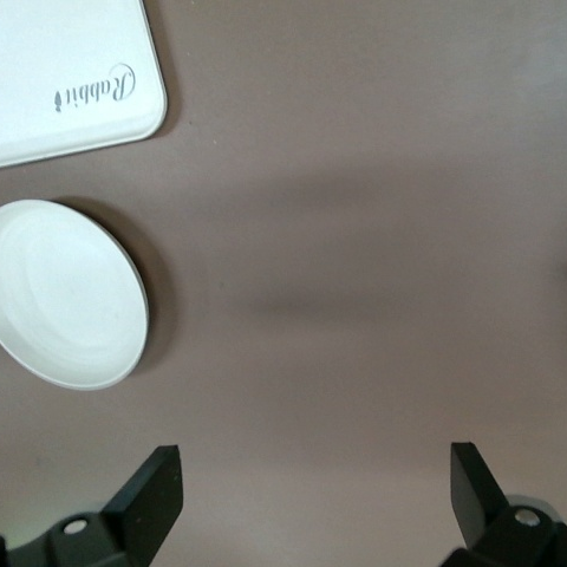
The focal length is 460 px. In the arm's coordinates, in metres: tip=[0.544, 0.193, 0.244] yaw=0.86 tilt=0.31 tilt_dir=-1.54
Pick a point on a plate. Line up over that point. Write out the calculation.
Plate: pixel (56, 286)
Where the gripper would land: (396, 266)
Error right in the picture ≈ -0.351 m
Error up in the picture ≈ -0.038 m
Picture right, in the arm's axes = (cos(yaw), sin(yaw)) = (cos(0.86), sin(0.86)) = (0.652, 0.758)
Picture up, in the arm's axes = (-sin(yaw), cos(yaw)) = (-0.758, 0.652)
Move = error right * picture right + error up * picture up = -0.351 * (0.652, 0.758) + (-0.038) * (-0.758, 0.652) = (-0.200, -0.291) m
Goal = tip + move = (0.544, 0.193) + (-0.200, -0.291) = (0.344, -0.098) m
Distance to move = sqrt((-0.200)^2 + (-0.291)^2) = 0.353 m
Lined up to begin with (within 0.02 m)? 0.353 >= 0.02, so no
